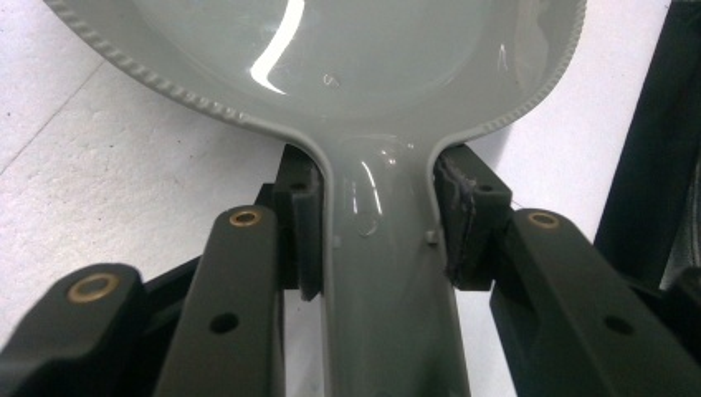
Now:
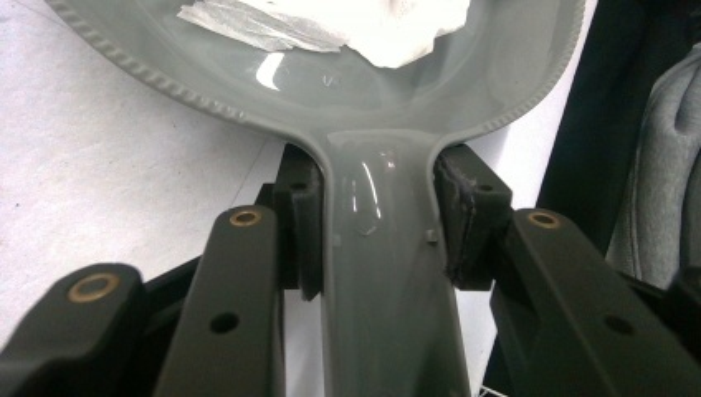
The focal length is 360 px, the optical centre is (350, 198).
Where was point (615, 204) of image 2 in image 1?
[675, 216]
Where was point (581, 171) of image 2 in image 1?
[638, 182]
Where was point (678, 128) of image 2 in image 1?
out of view
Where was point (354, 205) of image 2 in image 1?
moved
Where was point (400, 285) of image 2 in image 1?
moved
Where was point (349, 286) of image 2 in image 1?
moved
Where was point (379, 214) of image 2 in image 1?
moved
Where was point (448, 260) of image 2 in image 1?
on the gripper
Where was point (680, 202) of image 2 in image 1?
out of view
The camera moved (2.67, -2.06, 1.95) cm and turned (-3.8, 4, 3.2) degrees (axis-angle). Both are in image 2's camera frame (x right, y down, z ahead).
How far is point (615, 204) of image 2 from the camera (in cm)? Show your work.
Same point in image 1: (675, 216)
Lens distortion: small
Corrected for the turn = (675, 216) rotated by (3.8, -4, -3.2) degrees = (632, 175)
Disparity in y = 175 - 204 = -29 px
Pixels from centre = 175 - 198 = -23 px
Depth = (focal length * move down - pixels from centre * move ahead) / disparity = (360 * (-2.06) - (-23) * 1.95) / (-29) = (-741.6 - (-44.85)) / (-29) = -696.75 / (-29) = 24.0 cm
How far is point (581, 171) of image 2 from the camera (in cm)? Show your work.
Same point in image 1: (638, 182)
Lens distortion: small
Corrected for the turn = (638, 182) rotated by (3.8, -4, -3.2) degrees = (599, 145)
Disparity in y = 145 - 171 = -26 px
Pixels from centre = 145 - 198 = -53 px
Depth = (focal length * move down - pixels from centre * move ahead) / disparity = (360 * (-2.06) - (-53) * 1.95) / (-26) = (-741.6 - (-103.35)) / (-26) = -638.25 / (-26) = 24.5 cm
